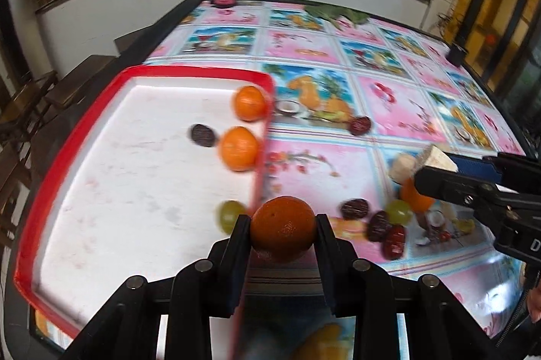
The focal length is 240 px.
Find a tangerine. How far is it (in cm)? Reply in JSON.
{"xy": [284, 227], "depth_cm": 10.4}
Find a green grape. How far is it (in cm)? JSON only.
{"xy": [398, 210], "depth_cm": 18.0}
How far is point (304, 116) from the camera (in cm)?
26.5
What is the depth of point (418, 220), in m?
0.197
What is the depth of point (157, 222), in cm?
16.5
